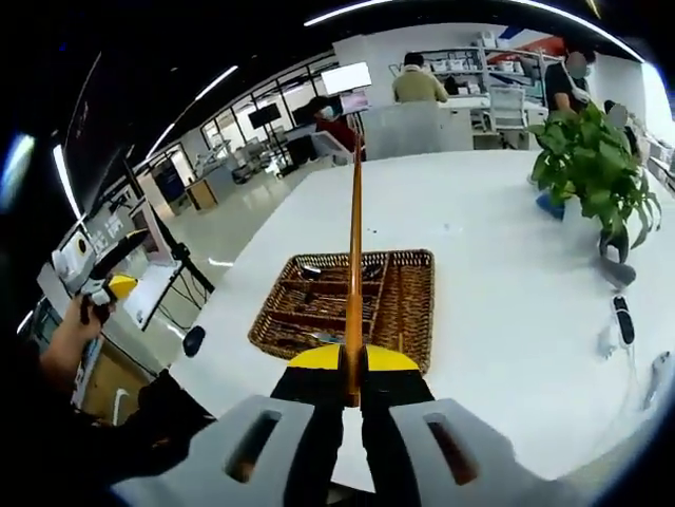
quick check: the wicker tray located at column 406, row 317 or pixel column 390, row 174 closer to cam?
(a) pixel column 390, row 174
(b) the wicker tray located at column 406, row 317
b
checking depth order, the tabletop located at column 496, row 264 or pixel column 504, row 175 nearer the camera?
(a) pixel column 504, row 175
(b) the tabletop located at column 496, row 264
b
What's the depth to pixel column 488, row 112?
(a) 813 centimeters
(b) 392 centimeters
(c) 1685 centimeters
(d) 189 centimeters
d
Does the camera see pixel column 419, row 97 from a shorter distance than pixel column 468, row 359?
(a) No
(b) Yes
a
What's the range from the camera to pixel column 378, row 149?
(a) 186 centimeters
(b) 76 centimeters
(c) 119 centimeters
c
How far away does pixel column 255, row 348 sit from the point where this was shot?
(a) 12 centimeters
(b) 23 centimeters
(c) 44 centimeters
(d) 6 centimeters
c
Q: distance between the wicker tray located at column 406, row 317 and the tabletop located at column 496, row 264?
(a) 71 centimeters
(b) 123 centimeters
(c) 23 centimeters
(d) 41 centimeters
c
